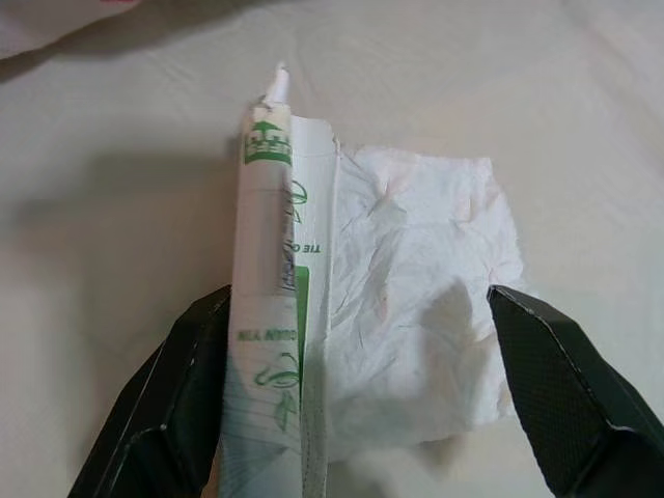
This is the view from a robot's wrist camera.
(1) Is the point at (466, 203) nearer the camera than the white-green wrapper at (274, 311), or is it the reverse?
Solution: The white-green wrapper at (274, 311).
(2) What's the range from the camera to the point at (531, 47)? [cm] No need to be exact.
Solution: 18 centimeters.
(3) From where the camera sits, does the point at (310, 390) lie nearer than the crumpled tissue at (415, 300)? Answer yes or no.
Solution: Yes.
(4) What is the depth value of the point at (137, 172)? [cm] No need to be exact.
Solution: 12 centimeters.
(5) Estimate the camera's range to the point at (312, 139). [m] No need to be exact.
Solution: 0.11 meters.
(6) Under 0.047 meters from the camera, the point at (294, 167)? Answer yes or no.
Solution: No.
